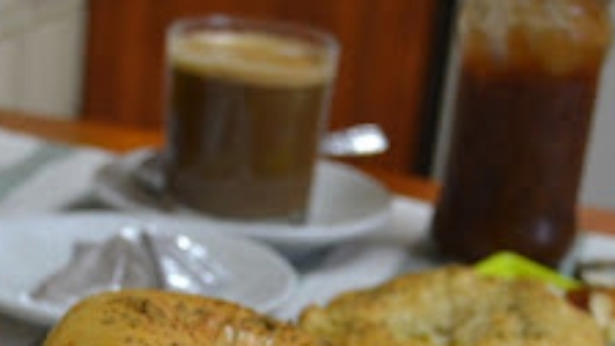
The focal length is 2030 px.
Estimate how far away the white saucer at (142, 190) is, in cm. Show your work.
Opposite edges: (93, 193), (392, 208)
Real span ≈ 14.2 cm
Span in the image = √((392 − 93)² + (208 − 193)²) = 299 px
Depth = focal length × real span / span in the image = 2030 × 14.2 / 299 = 96.4 cm
